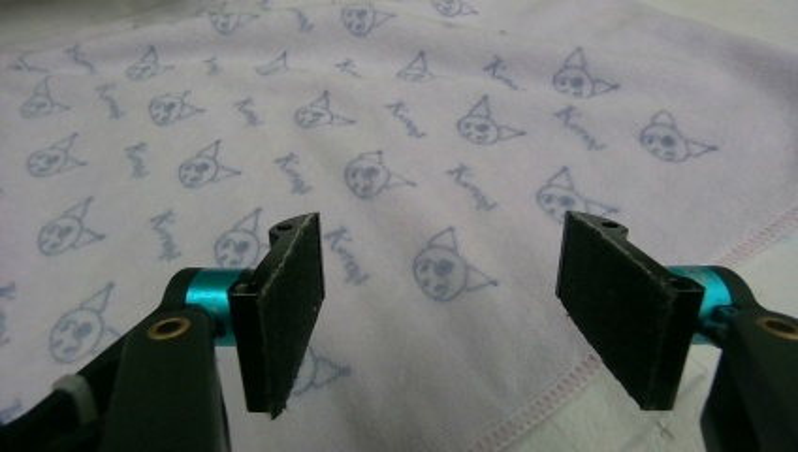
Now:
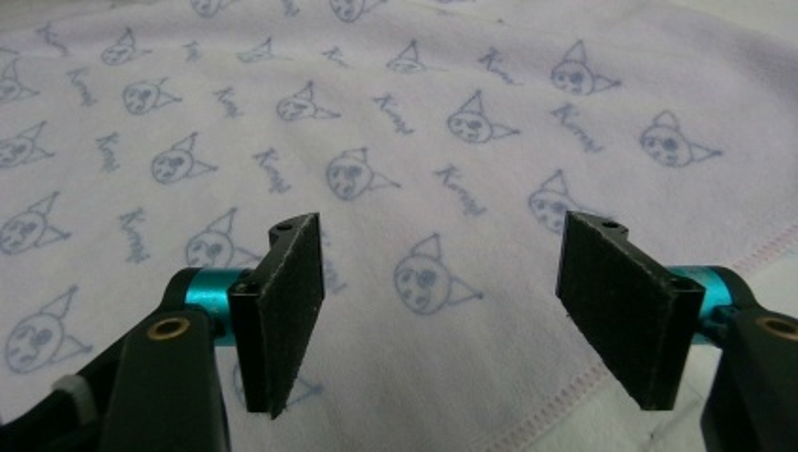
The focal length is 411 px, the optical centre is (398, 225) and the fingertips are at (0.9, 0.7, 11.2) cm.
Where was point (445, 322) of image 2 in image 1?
[463, 307]
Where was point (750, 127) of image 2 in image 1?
[742, 123]
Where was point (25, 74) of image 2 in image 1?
[56, 90]
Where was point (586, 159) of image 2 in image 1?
[589, 156]
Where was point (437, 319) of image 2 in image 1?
[456, 304]
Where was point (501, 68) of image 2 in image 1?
[506, 75]
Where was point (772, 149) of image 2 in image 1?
[765, 144]
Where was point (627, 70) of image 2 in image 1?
[625, 74]
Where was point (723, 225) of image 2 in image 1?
[721, 213]
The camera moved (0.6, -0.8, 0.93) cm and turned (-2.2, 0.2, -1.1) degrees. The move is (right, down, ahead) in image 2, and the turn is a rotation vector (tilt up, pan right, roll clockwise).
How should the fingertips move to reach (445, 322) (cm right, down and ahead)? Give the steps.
In image 1: (463, 307)
Lens distortion: small
Without the rotation = (463, 307) rotated by (2.2, -0.2, 1.1) degrees = (460, 292)
Disparity in y = 292 - 322 = -30 px
Pixels from centre = 292 - 225 = 67 px
Depth = (focal length * move down - pixels from centre * move ahead) / disparity = (411 * (-0.8) - 67 * 0.93) / (-30) = (-328.8 - 62.31) / (-30) = -391.11 / (-30) = 13.0 cm
Right of the camera = (x - centre x) * depth / focal length = (445 - 398) * 13.0 / 411 = 1.5 cm
Down from the camera = (y - centre y) * depth / focal length = (322 - 225) * 13.0 / 411 = 3.1 cm
Offset = (right, down, depth) - fingertips = (1.5, 3.1, 13.0) - (0.9, 0.7, 11.2) = (0.6, 2.4, 1.8) cm
Between the fingers? no
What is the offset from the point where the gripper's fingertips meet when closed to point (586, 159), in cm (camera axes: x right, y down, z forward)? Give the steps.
In image 1: (589, 156)
Lens distortion: small
Without the rotation = (589, 156) rotated by (2.2, -0.2, 1.1) degrees = (590, 143)
Disparity in y = 143 - 159 = -16 px
Pixels from centre = 143 - 225 = -82 px
Depth = (focal length * move down - pixels from centre * move ahead) / disparity = (411 * (-0.8) - (-82) * 0.93) / (-16) = (-328.8 - (-76.26)) / (-16) = -252.54 / (-16) = 15.8 cm
Right of the camera = (x - centre x) * depth / focal length = (586 - 398) * 15.8 / 411 = 7.2 cm
Down from the camera = (y - centre y) * depth / focal length = (159 - 225) * 15.8 / 411 = -2.5 cm
Offset = (right, down, depth) - fingertips = (7.2, -2.5, 15.8) - (0.9, 0.7, 11.2) = (6.3, -3.2, 4.6) cm
Between the fingers? no
